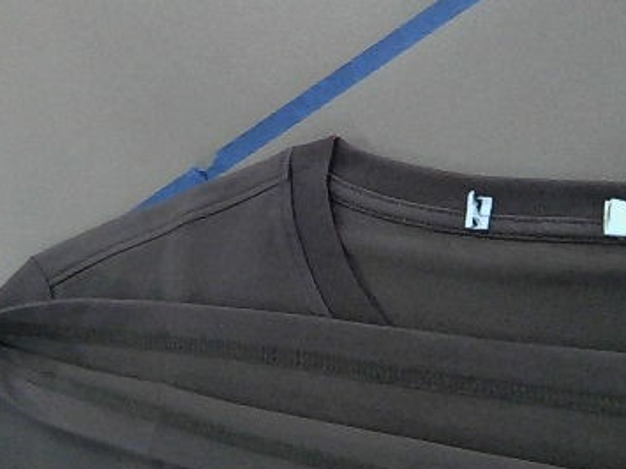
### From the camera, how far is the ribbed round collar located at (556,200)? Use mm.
303mm.

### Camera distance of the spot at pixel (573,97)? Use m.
Around 0.305m.

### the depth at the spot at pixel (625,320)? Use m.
Somewhere near 0.294m.

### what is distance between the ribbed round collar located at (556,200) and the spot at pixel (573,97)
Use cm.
About 3.9cm, straight-line.

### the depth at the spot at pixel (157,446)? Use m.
Roughly 0.348m.

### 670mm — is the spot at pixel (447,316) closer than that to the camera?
Yes.

